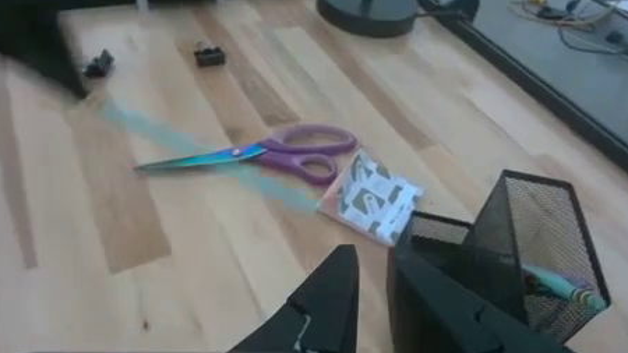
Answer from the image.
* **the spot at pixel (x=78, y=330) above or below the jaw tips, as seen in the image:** Below
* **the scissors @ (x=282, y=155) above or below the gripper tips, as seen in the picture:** Above
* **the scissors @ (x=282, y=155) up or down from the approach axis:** Down
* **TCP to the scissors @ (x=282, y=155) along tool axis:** 0.323 meters
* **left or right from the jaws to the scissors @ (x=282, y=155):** Left
